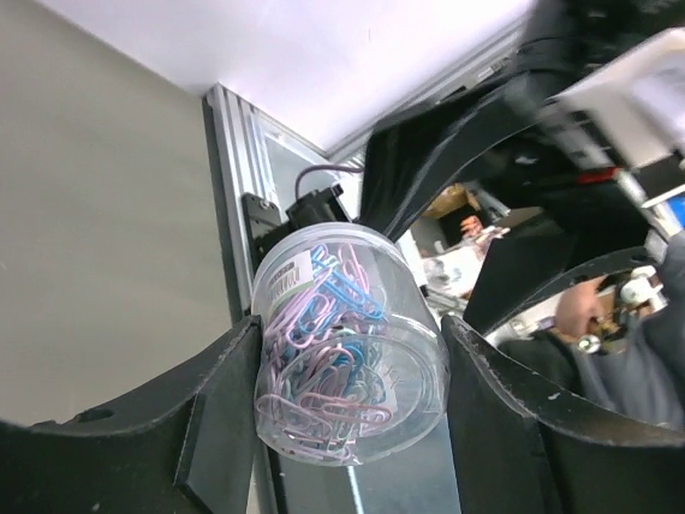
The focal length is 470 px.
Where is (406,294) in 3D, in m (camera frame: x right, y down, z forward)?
(0.019, 0.011, 0.135)

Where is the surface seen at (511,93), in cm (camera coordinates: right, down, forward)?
(6.7, -6.5, 18.4)

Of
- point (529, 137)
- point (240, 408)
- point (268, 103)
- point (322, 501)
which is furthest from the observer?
point (268, 103)

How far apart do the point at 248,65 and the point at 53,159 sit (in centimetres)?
38.2

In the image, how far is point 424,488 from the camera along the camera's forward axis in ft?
2.366

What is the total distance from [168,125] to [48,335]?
34.0 cm

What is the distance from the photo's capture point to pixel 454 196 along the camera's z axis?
3874 millimetres

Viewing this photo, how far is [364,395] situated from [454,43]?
0.826 m

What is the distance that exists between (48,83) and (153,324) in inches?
10.95

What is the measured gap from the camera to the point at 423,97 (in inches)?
34.57

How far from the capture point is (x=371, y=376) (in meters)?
0.119

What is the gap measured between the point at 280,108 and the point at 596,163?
2.307ft

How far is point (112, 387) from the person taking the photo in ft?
1.324

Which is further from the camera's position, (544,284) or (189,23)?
(189,23)

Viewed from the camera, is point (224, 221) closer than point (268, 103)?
Yes

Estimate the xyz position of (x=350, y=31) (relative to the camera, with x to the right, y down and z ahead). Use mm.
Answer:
(12, -354, 741)

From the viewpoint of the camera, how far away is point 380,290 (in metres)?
0.132

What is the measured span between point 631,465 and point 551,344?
3.852ft

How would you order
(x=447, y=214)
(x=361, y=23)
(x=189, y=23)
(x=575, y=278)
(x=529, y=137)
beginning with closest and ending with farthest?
(x=529, y=137) < (x=575, y=278) < (x=189, y=23) < (x=361, y=23) < (x=447, y=214)

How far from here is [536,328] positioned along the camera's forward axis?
1158mm

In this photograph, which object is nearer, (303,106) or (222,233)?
(222,233)

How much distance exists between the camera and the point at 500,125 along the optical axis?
7.73 inches

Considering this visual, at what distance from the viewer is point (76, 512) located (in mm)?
54
